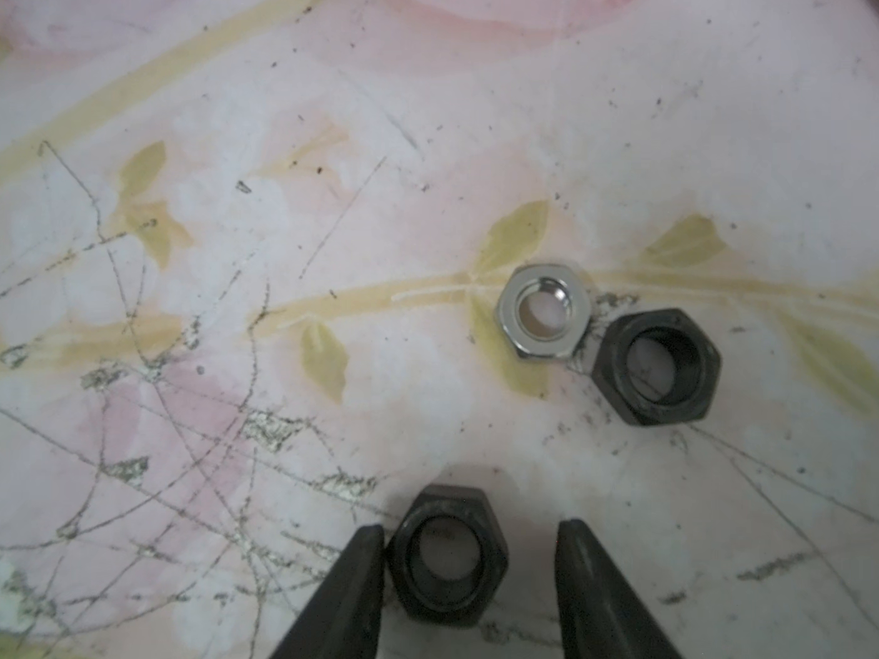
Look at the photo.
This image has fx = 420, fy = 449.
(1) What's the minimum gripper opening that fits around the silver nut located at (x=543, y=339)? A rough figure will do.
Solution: 1 inch.
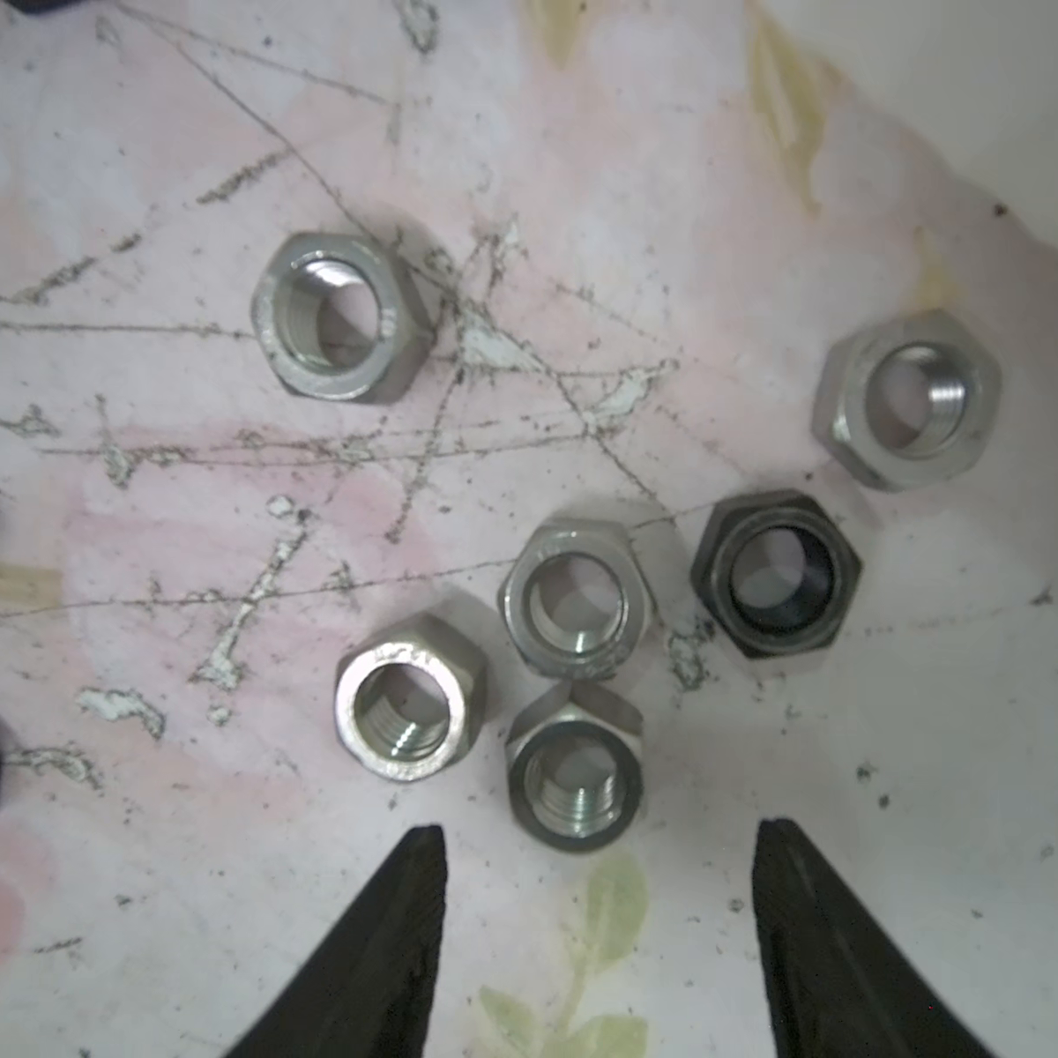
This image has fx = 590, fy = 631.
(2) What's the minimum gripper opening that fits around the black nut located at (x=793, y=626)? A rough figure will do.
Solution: 1 inch.
